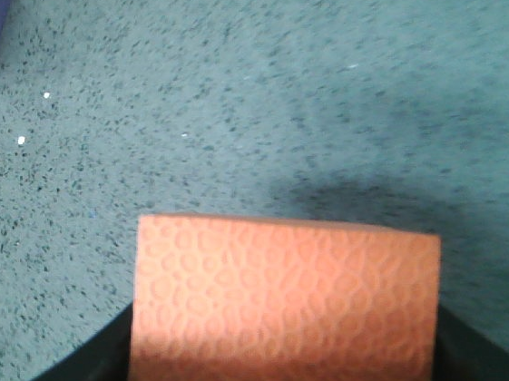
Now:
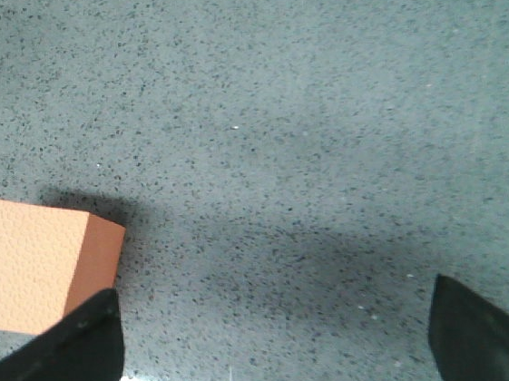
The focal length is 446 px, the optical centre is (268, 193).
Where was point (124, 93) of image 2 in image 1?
[209, 41]
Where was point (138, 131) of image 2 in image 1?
[229, 87]
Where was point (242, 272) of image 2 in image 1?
hidden
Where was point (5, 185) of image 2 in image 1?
[82, 170]
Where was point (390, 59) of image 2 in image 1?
out of view
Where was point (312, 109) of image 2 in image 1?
[465, 24]
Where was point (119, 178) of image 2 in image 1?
[211, 148]
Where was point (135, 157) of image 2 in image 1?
[229, 120]
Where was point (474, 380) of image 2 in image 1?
on the gripper
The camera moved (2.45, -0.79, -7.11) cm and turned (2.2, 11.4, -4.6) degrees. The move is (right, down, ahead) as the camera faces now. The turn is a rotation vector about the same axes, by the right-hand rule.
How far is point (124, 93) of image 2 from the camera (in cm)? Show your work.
Same point in image 1: (209, 41)
Lens distortion: small
Corrected for the turn = (209, 41) rotated by (-2.2, -11.4, 4.6) degrees = (129, 46)
Parallax in y = 46 - 93 = -47 px
Pixels from centre = 46 - 193 = -147 px
Depth = (focal length * move down - pixels from centre * move ahead) / parallax = (446 * (-0.79) - (-147) * (-7.11)) / (-47) = (-352.34 - 1045.17) / (-47) = -1397.51 / (-47) = 29.7 cm
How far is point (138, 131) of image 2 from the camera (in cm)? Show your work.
Same point in image 1: (229, 87)
Lens distortion: small
Corrected for the turn = (229, 87) rotated by (-2.2, -11.4, 4.6) degrees = (146, 95)
Parallax in y = 95 - 131 = -36 px
Pixels from centre = 95 - 193 = -98 px
Depth = (focal length * move down - pixels from centre * move ahead) / parallax = (446 * (-0.79) - (-98) * (-7.11)) / (-36) = (-352.34 - 696.78) / (-36) = -1049.12 / (-36) = 29.1 cm
